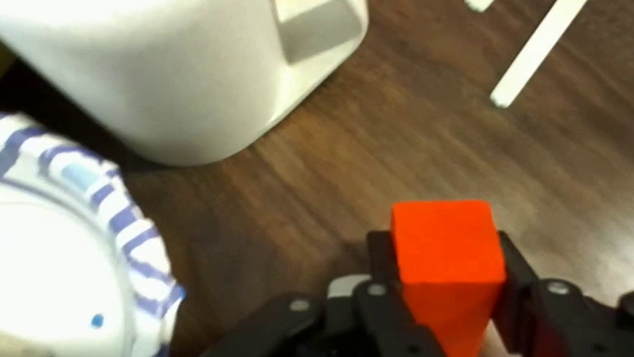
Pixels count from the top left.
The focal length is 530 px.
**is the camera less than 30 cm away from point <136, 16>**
Yes.

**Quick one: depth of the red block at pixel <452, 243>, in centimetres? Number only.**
15.0

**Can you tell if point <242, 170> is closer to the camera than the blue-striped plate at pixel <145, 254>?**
No.

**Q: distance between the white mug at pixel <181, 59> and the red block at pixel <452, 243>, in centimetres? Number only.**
9.2

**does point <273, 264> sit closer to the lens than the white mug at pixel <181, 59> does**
No.

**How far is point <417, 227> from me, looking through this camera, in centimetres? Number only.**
15.4

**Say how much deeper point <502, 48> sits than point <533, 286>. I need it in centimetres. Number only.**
9.6

